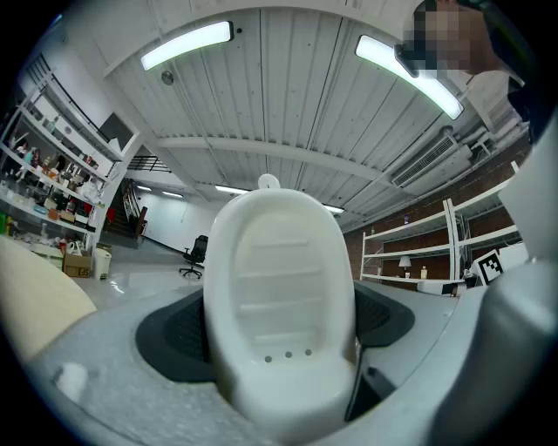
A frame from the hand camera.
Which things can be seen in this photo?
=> In view are a white ridged plastic object with small holes, black gripper fingers, shelves holding assorted items, an office chair, a lamp, cardboard boxes, ceiling lights and part of a person.
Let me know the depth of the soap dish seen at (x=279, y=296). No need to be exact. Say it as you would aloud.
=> Seven centimetres.
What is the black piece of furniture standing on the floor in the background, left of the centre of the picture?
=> It is a black office chair.
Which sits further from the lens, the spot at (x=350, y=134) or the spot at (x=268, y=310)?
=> The spot at (x=350, y=134).
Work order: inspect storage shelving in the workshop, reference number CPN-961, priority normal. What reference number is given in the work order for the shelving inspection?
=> The reference number is CPN-961.
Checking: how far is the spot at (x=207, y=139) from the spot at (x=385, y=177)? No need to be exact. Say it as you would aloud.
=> Three hundred twenty-eight centimetres.
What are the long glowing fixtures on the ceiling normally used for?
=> They are normally used to light up the room.
